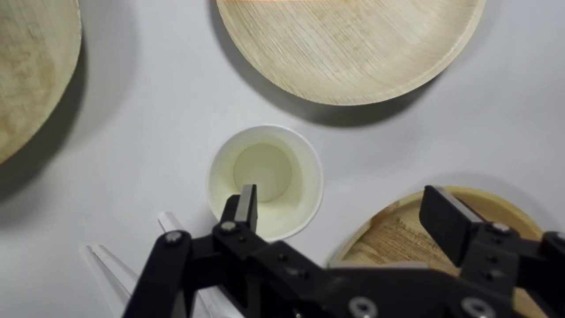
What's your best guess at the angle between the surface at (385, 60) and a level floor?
14 degrees
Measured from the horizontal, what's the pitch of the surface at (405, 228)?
5 degrees
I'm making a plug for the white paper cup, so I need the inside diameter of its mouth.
70mm
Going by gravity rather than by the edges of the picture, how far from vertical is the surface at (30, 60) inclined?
88 degrees
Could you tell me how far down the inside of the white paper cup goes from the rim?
86mm
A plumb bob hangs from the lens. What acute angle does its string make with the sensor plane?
84 degrees
